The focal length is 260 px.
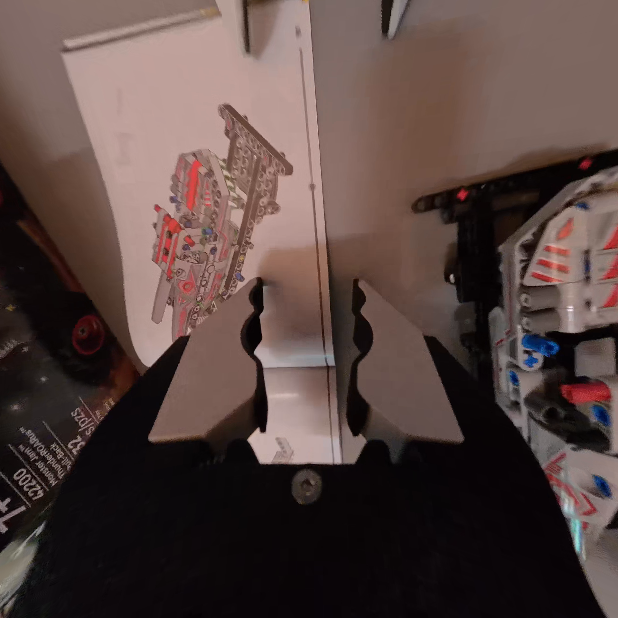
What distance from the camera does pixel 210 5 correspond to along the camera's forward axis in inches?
4.83

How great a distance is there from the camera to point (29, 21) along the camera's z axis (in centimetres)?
13.2

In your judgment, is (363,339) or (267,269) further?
(267,269)

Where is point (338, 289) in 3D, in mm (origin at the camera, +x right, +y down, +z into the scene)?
(18, -12, 160)

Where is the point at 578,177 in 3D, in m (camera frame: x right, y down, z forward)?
(0.117, -0.057, 0.113)

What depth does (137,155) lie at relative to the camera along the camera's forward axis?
5.78 inches

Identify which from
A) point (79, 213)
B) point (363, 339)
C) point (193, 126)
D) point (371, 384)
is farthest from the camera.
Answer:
point (79, 213)

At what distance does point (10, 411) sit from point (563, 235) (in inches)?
9.25

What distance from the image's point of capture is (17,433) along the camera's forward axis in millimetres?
125

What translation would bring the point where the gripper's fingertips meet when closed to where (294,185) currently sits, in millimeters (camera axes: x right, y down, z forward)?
(-8, -54, -9)

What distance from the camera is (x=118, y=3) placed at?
0.413ft

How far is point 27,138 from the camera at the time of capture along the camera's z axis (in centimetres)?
15.1

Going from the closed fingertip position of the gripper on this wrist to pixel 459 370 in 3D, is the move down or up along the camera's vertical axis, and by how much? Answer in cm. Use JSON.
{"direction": "down", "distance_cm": 3.4}

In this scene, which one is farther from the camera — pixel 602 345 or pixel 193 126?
pixel 193 126

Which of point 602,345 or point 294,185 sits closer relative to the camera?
point 602,345

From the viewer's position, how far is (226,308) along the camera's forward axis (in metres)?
0.11

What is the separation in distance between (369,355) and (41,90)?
0.726ft

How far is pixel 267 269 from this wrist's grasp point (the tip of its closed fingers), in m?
0.03

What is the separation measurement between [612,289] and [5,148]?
294 mm

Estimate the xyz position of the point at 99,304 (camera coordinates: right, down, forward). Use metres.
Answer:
(-0.146, -0.003, 0.181)

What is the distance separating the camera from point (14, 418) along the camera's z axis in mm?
126

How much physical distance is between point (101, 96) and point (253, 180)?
0.09 meters

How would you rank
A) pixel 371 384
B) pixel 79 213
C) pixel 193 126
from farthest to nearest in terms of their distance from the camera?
pixel 79 213
pixel 193 126
pixel 371 384

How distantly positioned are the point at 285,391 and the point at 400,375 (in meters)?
0.12

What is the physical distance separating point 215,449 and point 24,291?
16.6 centimetres

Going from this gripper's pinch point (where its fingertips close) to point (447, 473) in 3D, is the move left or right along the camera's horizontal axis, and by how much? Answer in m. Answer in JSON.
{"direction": "right", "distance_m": 0.030}

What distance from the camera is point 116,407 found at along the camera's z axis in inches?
2.73
